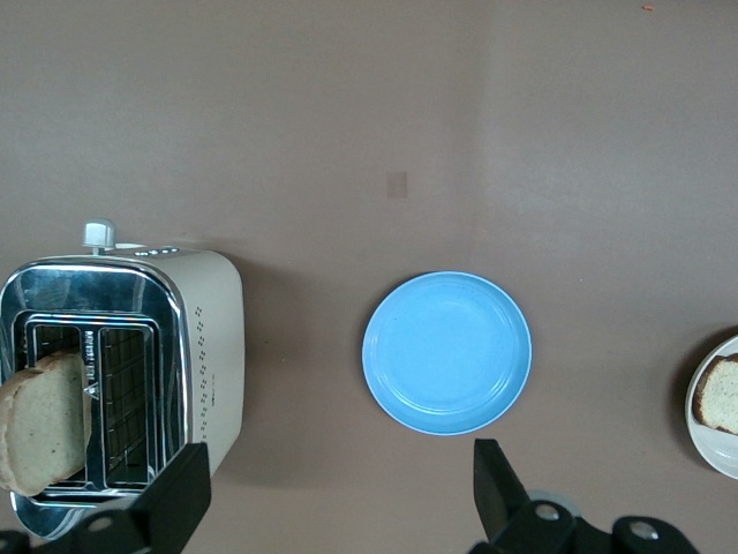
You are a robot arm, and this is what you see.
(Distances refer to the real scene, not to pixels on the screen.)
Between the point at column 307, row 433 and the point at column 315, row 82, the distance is 420 mm.
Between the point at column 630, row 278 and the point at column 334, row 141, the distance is 389 mm.
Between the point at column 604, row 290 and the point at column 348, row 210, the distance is 323 mm.
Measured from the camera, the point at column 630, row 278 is 537 mm away.
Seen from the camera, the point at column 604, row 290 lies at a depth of 539 mm.
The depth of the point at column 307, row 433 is 560 mm.
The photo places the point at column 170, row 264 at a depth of 385 mm.
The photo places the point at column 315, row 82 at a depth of 505 mm.
